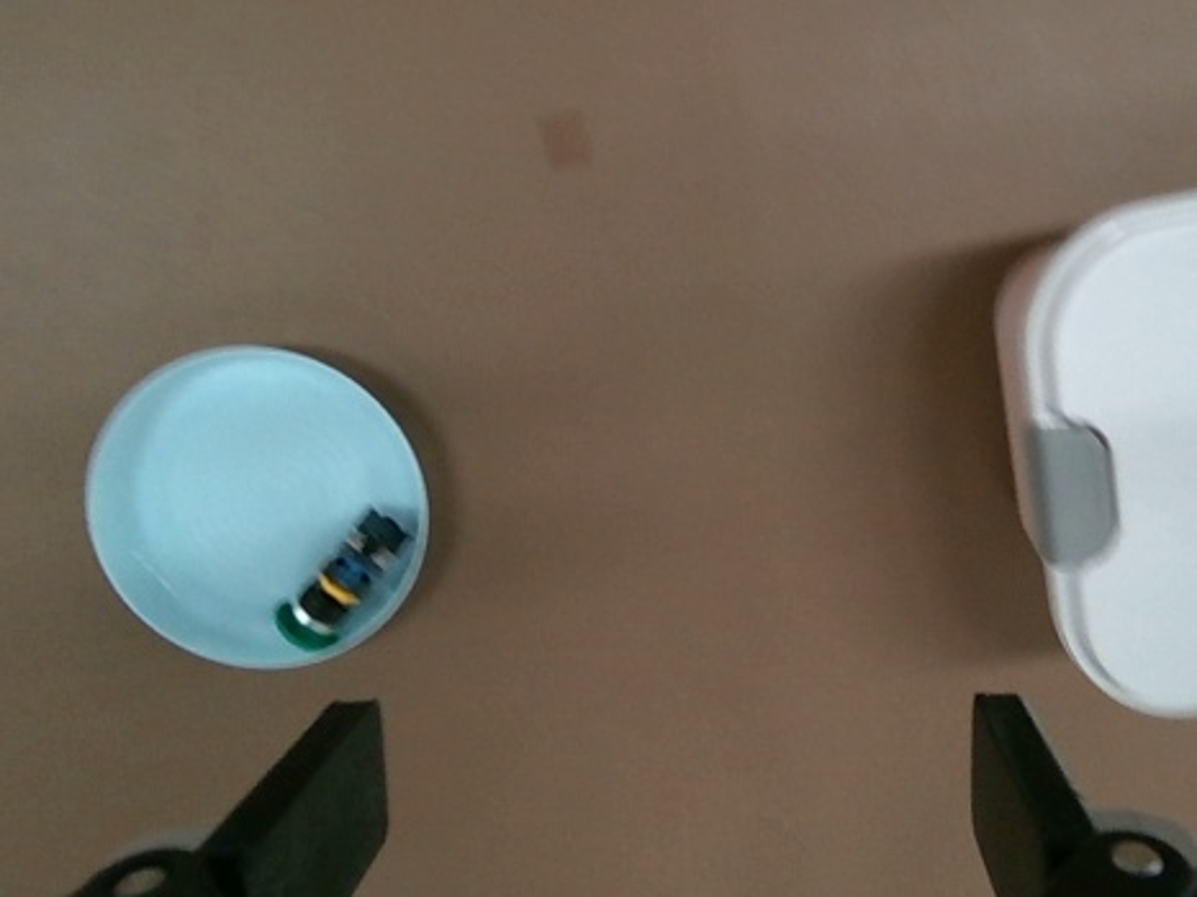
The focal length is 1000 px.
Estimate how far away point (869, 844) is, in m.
0.625
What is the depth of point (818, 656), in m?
0.607
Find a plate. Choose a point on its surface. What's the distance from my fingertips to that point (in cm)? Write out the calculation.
Where the fingertips would meet: pixel (685, 714), depth ≈ 16.4 cm
Plate: pixel (235, 469), depth ≈ 57.1 cm
Forward = object depth - fingertip depth = 57.1 - 16.4 = 40.7 cm
Right of the fingertips ≈ -28.5 cm
Down from the fingertips ≈ 1.4 cm
Distance = sqrt(forward^2 + right^2 + down^2) = sqrt(40.7^2 + (-28.5)^2 + 1.4^2) = 49.7 cm
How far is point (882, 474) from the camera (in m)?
0.595
